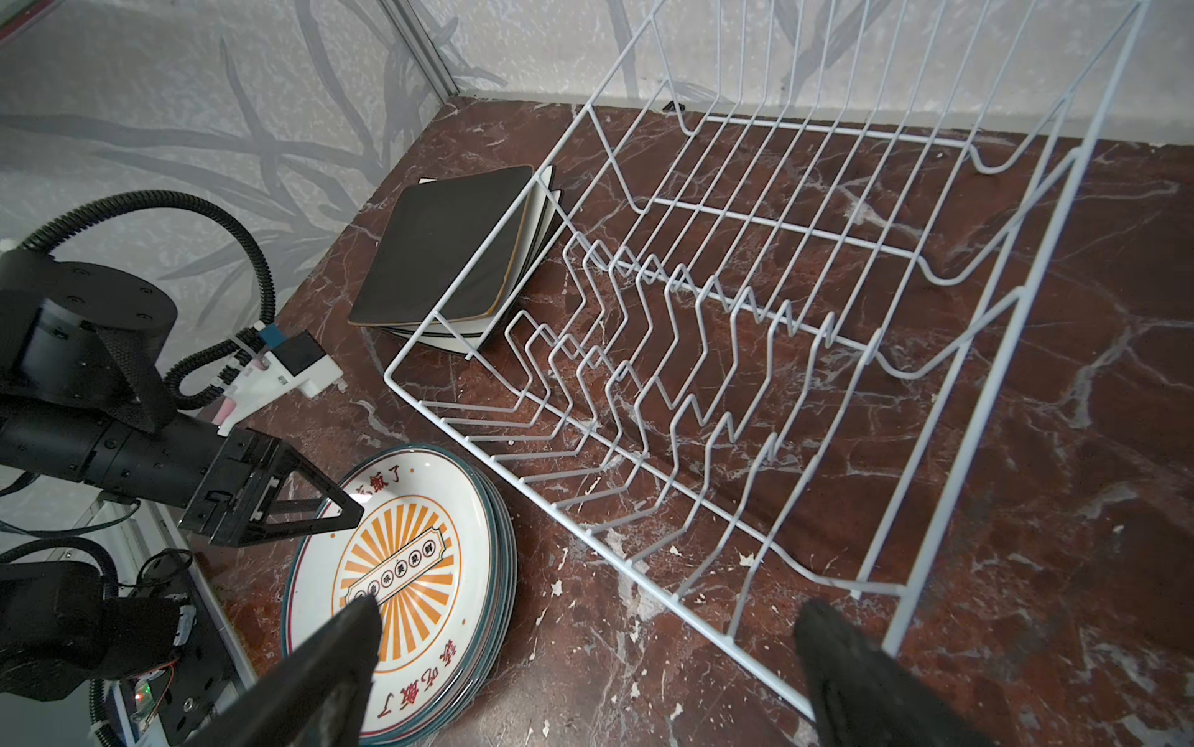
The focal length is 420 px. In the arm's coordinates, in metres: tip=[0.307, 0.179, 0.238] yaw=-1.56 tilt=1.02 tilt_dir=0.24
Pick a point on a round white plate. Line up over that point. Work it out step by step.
Round white plate: at (416, 558)
Spot straight below the gripper: (697, 624)
Error right in the image: about -0.224 m
Error up in the image: about 0.048 m
Image right, in the arm's axes = (cos(yaw), sin(yaw)) = (cos(-1.56), sin(-1.56)) = (0.011, -1.000)
Image up, in the arm's axes = (-sin(yaw), cos(yaw)) = (1.000, 0.011)
Move = error right * image right + error up * image up = -0.224 * (0.011, -1.000) + 0.048 * (1.000, 0.011) = (0.046, 0.225) m
Goal = tip + move = (0.307, 0.179) + (0.046, 0.225) = (0.353, 0.404) m
Length of the move = sqrt(0.046^2 + 0.225^2) = 0.230 m
Already lined up (within 0.02 m)? 0.230 >= 0.02, so no
